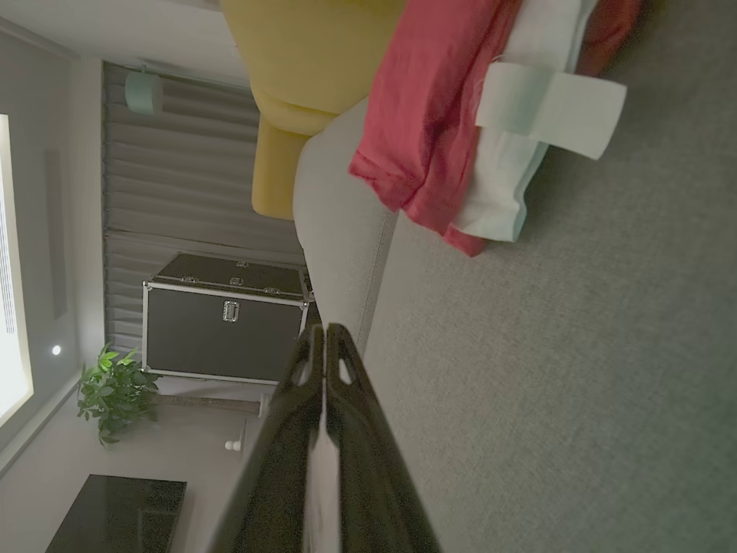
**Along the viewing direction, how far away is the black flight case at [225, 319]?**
Close to 2.64 metres.

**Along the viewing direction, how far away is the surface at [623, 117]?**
Close to 0.16 metres.

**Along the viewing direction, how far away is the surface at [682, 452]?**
Close to 0.12 metres.

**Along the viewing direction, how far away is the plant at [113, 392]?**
Close to 2.81 metres.

